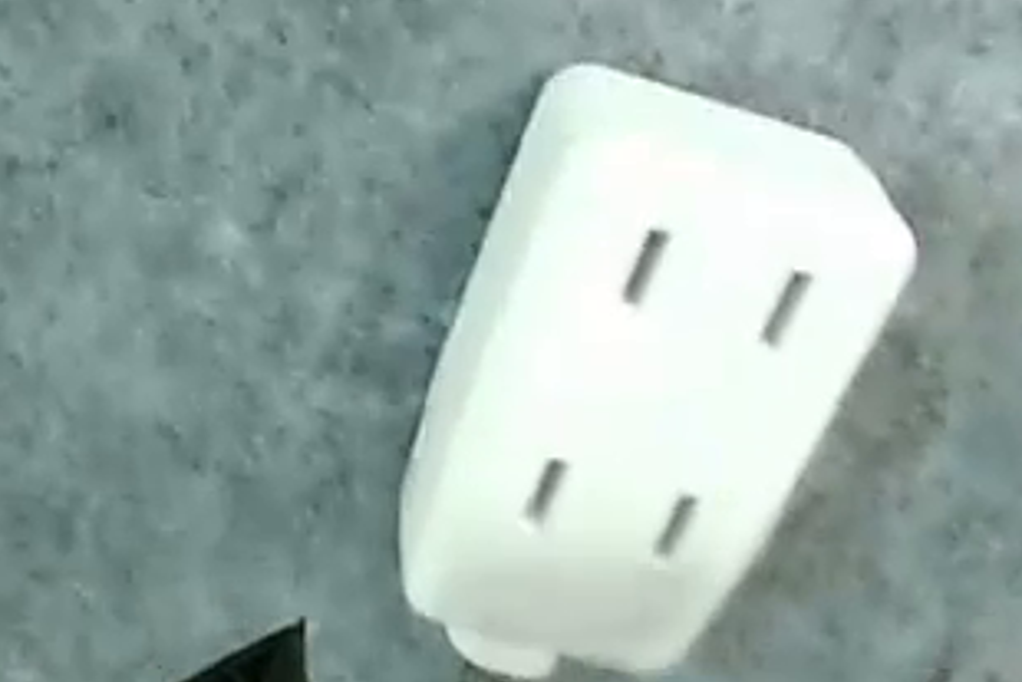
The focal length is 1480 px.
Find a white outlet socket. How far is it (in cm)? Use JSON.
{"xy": [654, 377], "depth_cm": 12.3}
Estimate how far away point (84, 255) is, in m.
0.136
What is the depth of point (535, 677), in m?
0.160
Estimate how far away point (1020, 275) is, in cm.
13.9
